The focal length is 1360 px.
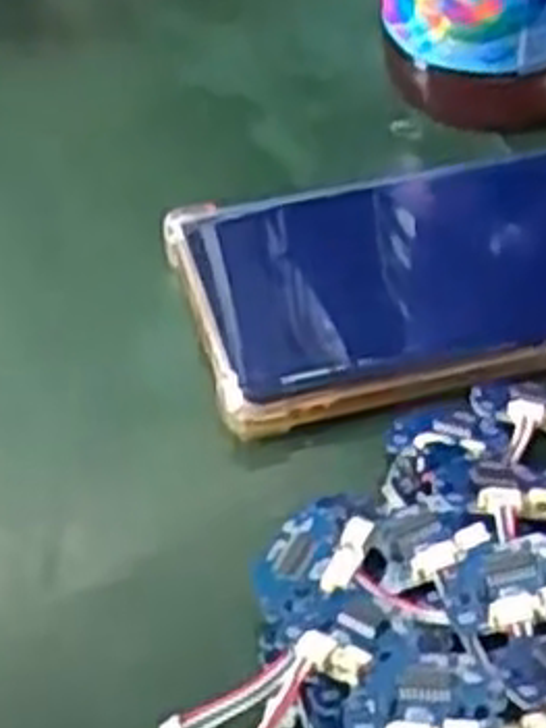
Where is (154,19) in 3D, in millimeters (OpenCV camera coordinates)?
(-39, -115, 453)

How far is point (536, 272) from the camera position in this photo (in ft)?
1.666

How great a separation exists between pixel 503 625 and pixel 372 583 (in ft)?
0.106

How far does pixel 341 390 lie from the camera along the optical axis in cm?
33.6

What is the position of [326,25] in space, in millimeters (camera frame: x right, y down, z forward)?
(19, -117, 466)

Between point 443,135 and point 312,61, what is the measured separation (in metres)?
0.055

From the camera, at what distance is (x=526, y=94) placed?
16.57 inches

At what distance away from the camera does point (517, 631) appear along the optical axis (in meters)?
0.268

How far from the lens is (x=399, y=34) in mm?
414

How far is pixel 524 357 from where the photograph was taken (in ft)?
1.131

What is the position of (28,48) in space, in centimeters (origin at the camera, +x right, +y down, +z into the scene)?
(-8.1, -10.5, 45.8)

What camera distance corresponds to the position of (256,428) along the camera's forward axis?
0.337m

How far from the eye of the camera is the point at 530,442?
12.94 inches

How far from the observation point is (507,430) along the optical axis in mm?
331

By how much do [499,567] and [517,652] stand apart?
2.4cm
